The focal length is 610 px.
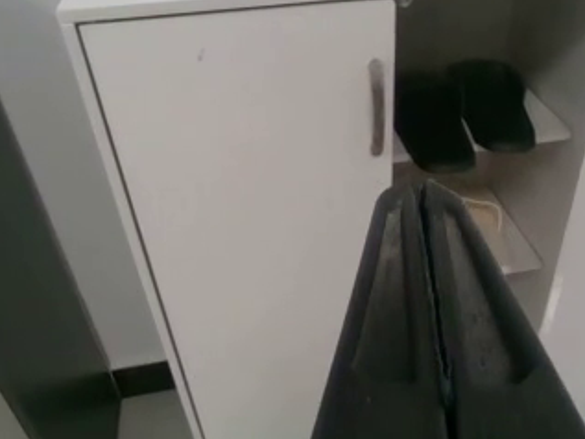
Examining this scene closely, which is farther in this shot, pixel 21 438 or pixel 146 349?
pixel 146 349

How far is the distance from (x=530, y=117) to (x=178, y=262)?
42.4cm

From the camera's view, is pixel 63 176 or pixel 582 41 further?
pixel 63 176

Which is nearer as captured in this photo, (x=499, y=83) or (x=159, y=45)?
(x=159, y=45)

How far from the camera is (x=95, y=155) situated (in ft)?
2.690

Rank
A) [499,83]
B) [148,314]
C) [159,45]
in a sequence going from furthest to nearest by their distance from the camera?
1. [148,314]
2. [499,83]
3. [159,45]

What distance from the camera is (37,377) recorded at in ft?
2.462

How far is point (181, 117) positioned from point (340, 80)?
0.132 metres

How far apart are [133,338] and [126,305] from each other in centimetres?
7.2

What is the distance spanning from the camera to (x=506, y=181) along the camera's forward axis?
2.711ft

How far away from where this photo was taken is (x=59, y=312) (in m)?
0.855

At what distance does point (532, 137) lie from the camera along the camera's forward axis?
2.055ft

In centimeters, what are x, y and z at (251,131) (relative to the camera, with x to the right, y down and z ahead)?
(-3.2, -7.4, 51.8)

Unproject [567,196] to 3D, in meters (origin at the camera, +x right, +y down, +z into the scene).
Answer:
(0.313, -0.027, 0.655)

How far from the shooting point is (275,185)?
0.550m

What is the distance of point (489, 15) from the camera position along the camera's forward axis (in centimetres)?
75.9

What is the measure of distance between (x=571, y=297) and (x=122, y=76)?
1.873ft

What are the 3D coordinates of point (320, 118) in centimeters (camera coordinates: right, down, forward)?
(2.5, -8.6, 51.8)

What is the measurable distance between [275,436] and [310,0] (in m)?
0.537

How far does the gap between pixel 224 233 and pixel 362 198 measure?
132mm

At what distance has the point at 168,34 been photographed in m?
0.467

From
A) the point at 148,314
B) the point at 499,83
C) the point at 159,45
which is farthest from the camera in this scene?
the point at 148,314

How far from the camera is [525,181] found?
2.514ft
